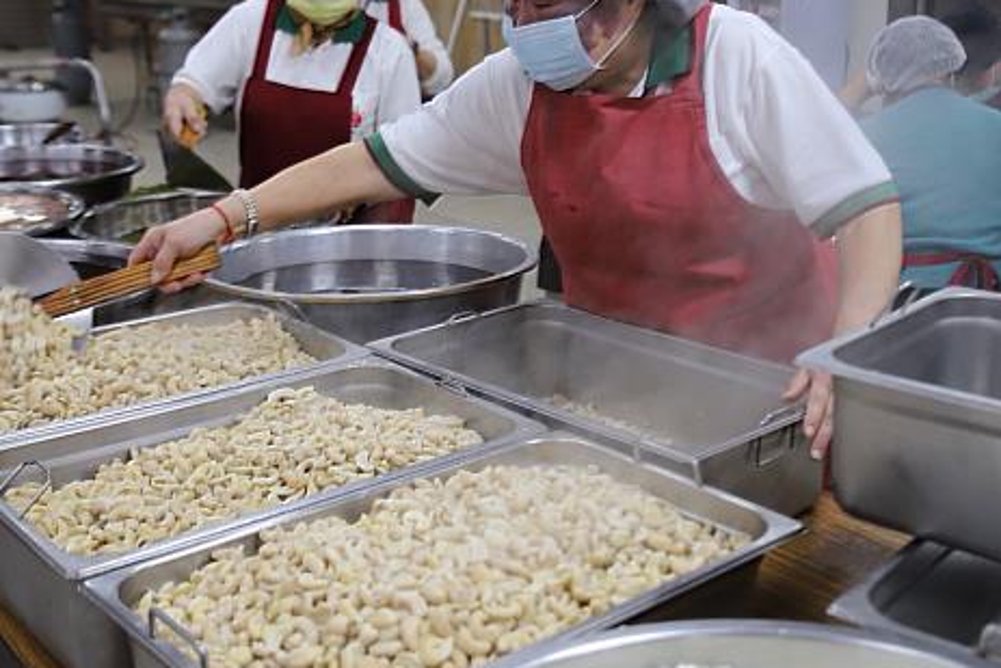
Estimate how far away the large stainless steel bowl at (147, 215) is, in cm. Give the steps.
Edges: (77, 237), (215, 191)
True size ≈ 33.4 cm
Size in the image = √((215 - 77)² + (237 - 191)²) = 145 px
Focal length ≈ 1250 px
Distance from the camera = focal length × true size / size in the image = 1250 × 33.4 / 145 = 287.9 cm
